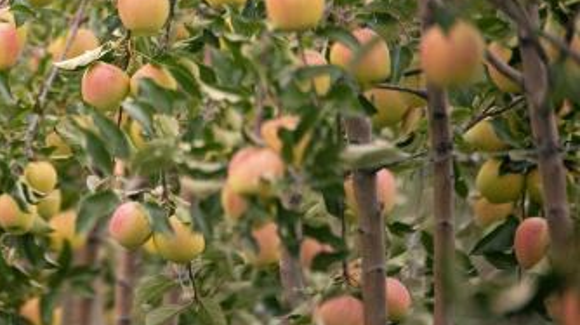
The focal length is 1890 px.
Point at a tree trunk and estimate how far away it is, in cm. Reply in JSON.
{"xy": [547, 148], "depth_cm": 207.9}
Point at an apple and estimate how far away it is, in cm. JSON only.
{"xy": [452, 54], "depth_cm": 197.1}
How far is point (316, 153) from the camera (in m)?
1.934
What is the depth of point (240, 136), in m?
1.981
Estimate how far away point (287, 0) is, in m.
2.025
